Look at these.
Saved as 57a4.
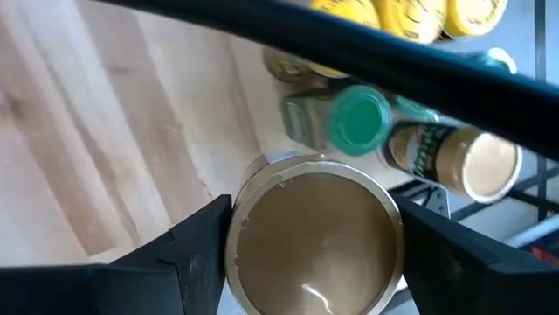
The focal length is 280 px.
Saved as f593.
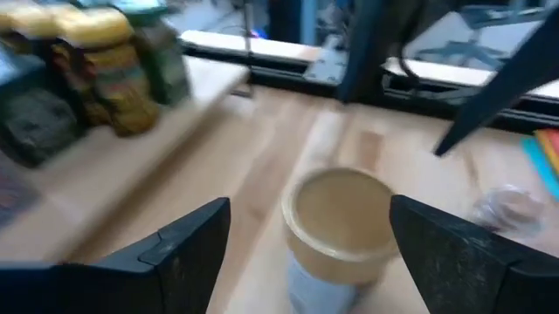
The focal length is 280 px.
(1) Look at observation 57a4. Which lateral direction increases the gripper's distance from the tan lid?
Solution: left
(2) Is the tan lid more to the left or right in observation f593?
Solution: left
